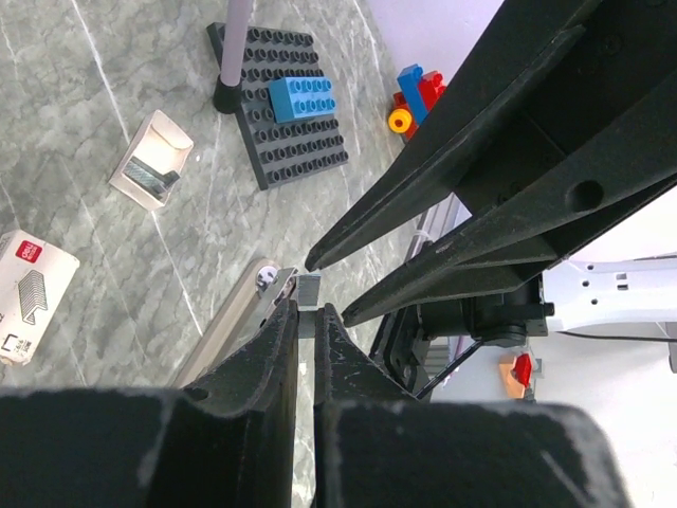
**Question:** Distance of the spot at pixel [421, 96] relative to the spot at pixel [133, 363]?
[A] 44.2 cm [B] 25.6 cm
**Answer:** [A] 44.2 cm

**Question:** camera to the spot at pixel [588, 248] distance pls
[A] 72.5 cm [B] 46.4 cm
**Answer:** [A] 72.5 cm

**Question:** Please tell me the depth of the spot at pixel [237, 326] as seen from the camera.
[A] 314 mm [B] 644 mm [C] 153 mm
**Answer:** [A] 314 mm

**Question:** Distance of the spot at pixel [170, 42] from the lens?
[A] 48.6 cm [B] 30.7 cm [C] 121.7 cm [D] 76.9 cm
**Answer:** [B] 30.7 cm

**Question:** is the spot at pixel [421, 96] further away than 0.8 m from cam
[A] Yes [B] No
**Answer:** [B] No

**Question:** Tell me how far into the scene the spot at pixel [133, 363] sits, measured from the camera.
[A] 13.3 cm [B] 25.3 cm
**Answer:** [B] 25.3 cm

